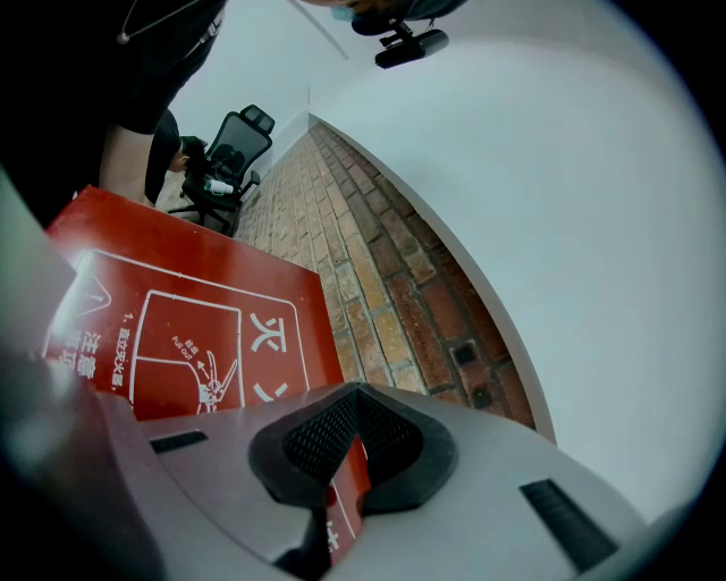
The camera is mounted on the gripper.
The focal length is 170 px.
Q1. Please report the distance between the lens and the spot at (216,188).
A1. About 103.5 centimetres from the camera.

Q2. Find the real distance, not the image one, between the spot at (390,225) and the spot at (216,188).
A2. About 159.9 centimetres.

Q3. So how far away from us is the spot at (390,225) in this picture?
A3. About 41.5 centimetres.

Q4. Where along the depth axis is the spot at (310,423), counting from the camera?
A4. It's 6.7 centimetres away.

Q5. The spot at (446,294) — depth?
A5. Looks like 30.0 centimetres.

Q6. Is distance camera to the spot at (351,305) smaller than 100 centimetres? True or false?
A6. True.

